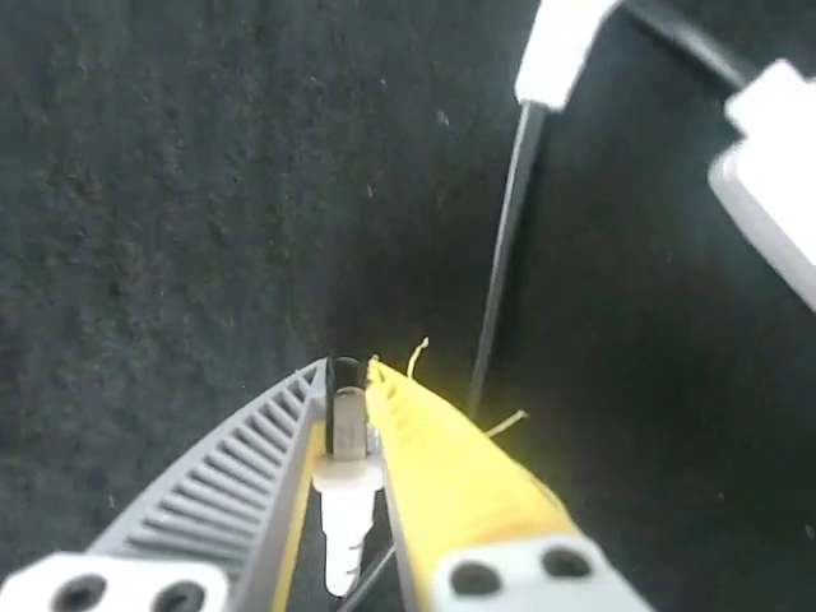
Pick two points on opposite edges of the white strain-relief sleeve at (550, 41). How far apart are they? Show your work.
Real size ≈ 1.1 cm
Edges: (532, 32), (584, 59)
Apparent size = sqrt((584 - 532)^2 + (59 - 32)^2) = 59 px
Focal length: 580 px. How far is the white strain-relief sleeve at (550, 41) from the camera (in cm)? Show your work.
Depth = focal length * real size / apparent size = 580 * 1.1 / 59 = 10.8 cm
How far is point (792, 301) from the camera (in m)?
0.12
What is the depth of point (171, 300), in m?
0.12
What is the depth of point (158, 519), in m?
0.08
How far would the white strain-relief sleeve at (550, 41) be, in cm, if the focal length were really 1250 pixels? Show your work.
Depth = focal length * real size / apparent size = 1250 * 1.1 / 59 = 23.3 cm
